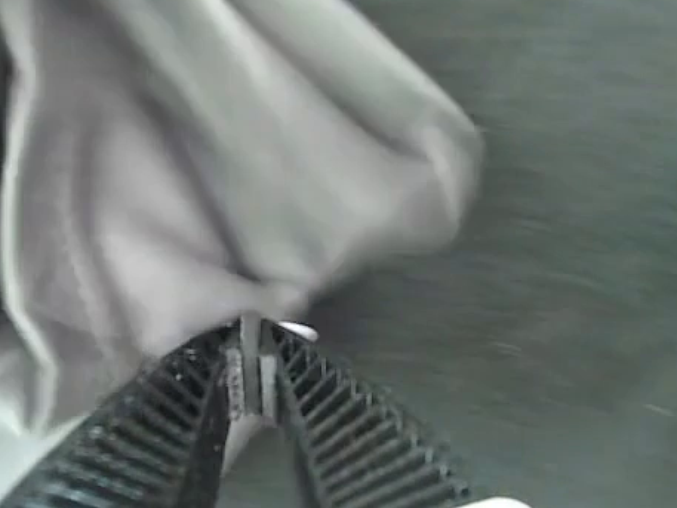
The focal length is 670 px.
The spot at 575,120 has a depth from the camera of 5.4 in.
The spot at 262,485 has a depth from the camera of 6.7 in.
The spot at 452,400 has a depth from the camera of 6.5 in.
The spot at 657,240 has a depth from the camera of 5.7 in.
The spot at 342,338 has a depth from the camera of 6.5 in.
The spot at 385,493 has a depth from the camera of 3.8 in.
